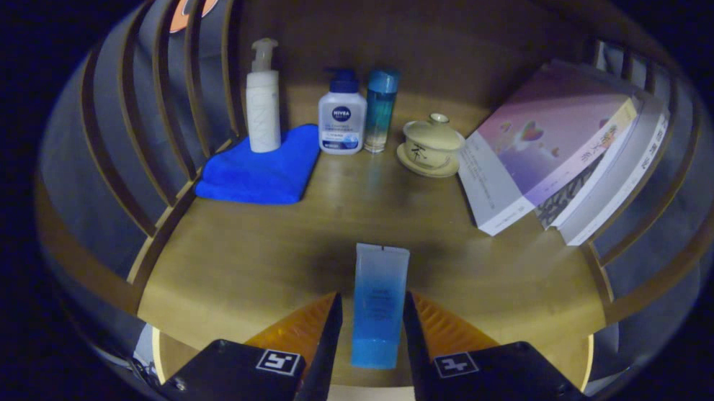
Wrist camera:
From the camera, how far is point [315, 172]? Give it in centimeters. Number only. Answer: 29.5
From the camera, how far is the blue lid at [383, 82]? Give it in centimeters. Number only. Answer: 24.5
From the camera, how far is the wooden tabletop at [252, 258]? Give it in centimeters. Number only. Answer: 19.3
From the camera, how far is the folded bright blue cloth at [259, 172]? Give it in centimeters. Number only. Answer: 24.9
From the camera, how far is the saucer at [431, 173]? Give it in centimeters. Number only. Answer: 28.3
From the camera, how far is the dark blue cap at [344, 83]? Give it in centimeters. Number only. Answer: 24.3
